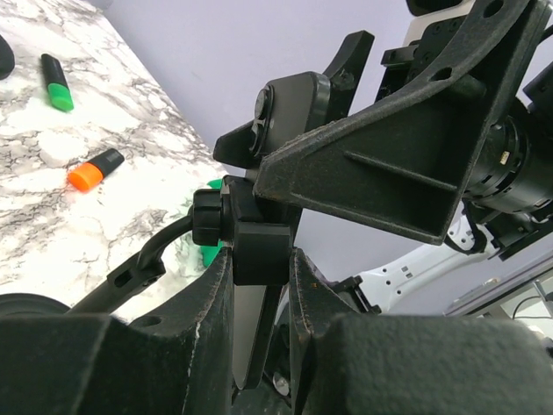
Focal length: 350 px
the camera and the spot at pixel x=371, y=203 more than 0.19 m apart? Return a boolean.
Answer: false
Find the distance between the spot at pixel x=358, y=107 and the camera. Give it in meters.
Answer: 0.716 m
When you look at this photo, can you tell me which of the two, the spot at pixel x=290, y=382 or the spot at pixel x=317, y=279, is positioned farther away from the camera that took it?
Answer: the spot at pixel x=290, y=382
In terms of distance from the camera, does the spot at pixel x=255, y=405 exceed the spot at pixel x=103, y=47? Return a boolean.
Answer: false
